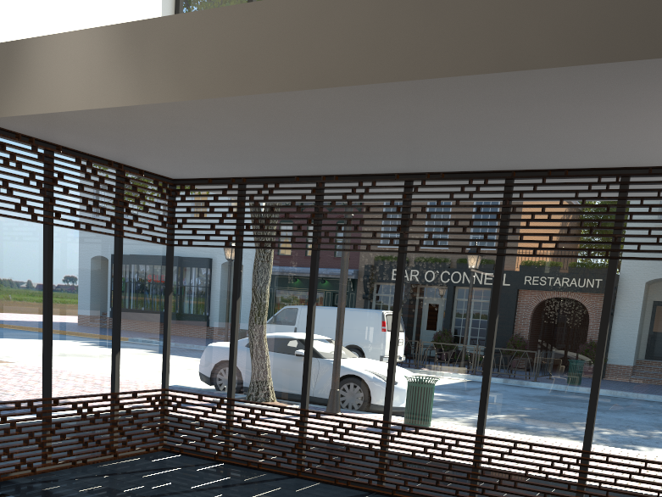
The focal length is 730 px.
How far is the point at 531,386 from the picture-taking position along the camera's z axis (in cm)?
592

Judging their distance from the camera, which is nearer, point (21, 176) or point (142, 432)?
point (21, 176)

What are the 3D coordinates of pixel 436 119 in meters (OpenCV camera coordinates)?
(0.65, -0.76, 4.86)

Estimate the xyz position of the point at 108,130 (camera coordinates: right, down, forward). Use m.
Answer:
(-1.65, -0.84, 5.83)

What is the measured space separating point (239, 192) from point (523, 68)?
13.1ft

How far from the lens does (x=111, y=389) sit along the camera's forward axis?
704 cm

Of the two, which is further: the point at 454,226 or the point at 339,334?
the point at 339,334

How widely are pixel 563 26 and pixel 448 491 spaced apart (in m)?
3.82

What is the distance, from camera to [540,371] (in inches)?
232

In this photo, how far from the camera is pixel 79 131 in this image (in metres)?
5.96

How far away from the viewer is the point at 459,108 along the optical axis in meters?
4.60

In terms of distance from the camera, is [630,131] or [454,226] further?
[454,226]

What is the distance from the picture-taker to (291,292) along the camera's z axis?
279 inches

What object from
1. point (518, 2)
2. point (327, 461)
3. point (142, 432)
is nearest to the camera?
point (518, 2)

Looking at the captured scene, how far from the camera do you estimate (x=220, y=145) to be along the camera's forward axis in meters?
6.06

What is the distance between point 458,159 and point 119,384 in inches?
149

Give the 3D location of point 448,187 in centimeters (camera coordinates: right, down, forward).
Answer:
(98, -47, 644)

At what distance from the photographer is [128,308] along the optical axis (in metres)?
7.30

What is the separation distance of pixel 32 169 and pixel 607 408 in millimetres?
5036

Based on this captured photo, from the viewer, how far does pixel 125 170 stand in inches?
283

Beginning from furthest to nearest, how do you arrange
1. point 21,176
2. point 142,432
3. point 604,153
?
point 142,432
point 21,176
point 604,153

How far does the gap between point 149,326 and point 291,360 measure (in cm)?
161

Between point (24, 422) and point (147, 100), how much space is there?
9.86 ft
